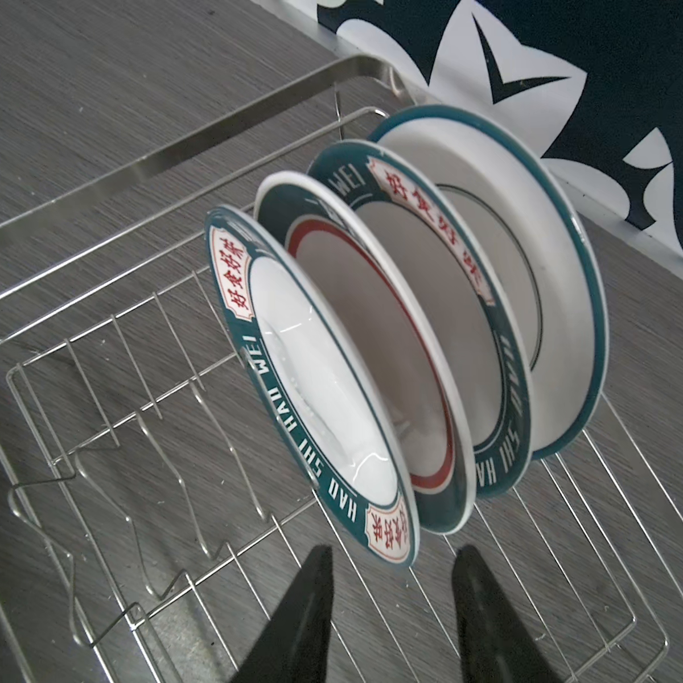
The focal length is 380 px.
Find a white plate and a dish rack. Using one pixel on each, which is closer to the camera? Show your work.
White plate: pixel (506, 195), depth ≈ 15.2 cm
Dish rack: pixel (111, 396), depth ≈ 27.7 cm
Comparison: 15.2 < 27.7
Closer to the camera: white plate
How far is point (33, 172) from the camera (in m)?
0.292
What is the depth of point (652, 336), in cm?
33.6
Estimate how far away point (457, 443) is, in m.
0.138
